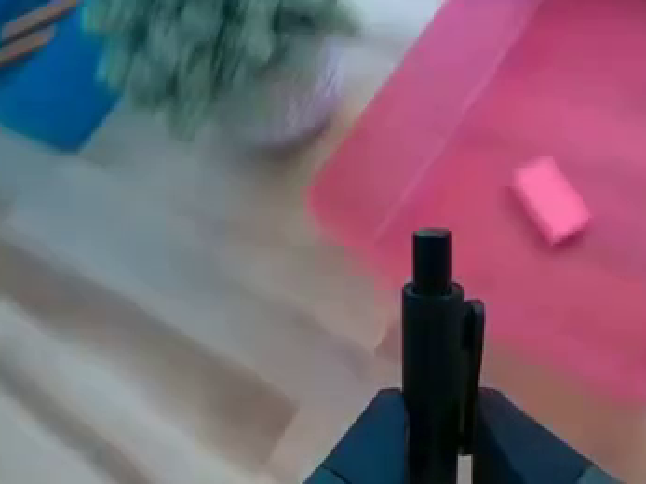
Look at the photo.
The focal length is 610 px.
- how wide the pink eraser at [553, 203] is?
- Roughly 0.026 meters.
